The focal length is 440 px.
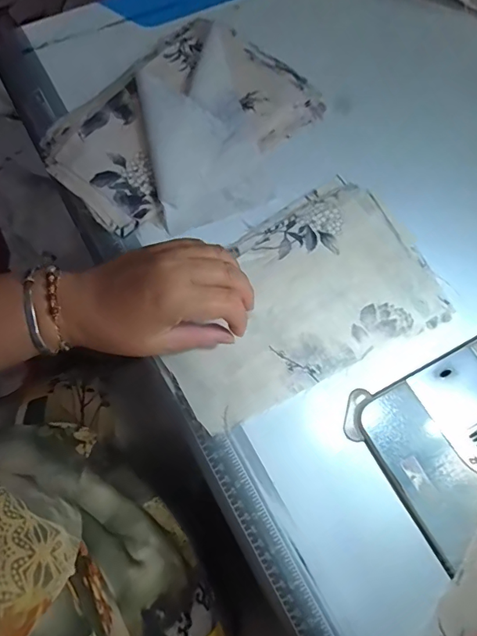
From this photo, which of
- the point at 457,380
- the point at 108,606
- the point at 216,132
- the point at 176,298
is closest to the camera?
the point at 108,606

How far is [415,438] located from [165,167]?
30.8 cm

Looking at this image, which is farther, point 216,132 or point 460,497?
point 216,132

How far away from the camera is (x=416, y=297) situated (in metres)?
0.384

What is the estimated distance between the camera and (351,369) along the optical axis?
0.359m

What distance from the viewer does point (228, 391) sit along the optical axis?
0.340 meters

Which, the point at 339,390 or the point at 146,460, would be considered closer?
the point at 339,390

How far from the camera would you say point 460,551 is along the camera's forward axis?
12.30 inches

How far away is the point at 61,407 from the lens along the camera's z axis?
454mm

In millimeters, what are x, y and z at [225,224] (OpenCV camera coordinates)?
(-13, -82, 398)

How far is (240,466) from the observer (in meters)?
0.324

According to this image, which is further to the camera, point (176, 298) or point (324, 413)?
point (324, 413)

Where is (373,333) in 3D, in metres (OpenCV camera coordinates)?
(0.110, 0.014, 0.369)

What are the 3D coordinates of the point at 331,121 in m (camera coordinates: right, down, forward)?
(0.091, -0.195, 0.459)

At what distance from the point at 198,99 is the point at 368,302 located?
25.0 centimetres

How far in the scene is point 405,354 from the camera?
36.8cm

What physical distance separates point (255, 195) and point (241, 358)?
16.0 cm

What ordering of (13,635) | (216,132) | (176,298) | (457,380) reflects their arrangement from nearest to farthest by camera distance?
1. (13,635)
2. (176,298)
3. (457,380)
4. (216,132)

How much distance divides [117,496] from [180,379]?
10.0 cm

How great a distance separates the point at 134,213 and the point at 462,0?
0.440 metres

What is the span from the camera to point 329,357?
35.8cm

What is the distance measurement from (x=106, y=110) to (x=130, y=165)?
70 mm

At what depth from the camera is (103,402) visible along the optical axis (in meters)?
0.465
